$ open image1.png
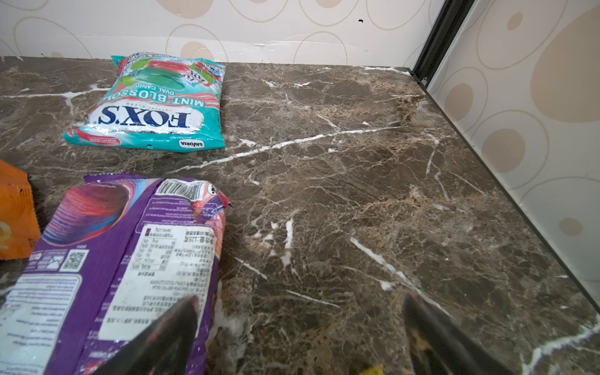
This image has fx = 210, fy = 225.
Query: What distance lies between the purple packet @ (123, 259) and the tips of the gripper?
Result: approx. 11.1 centimetres
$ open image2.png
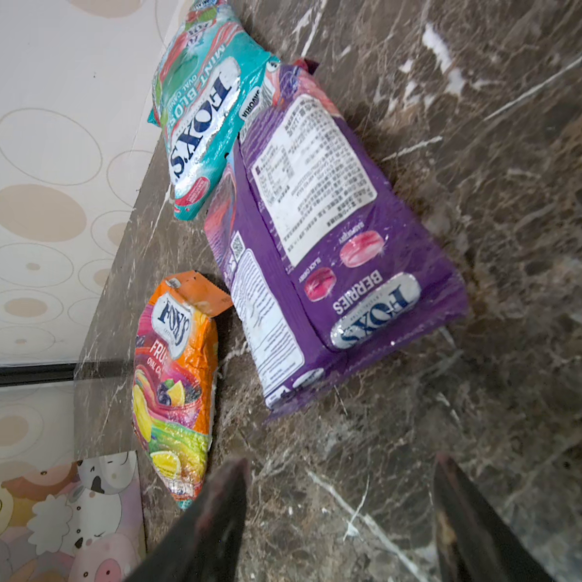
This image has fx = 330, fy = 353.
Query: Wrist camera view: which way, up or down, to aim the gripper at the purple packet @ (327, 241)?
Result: up
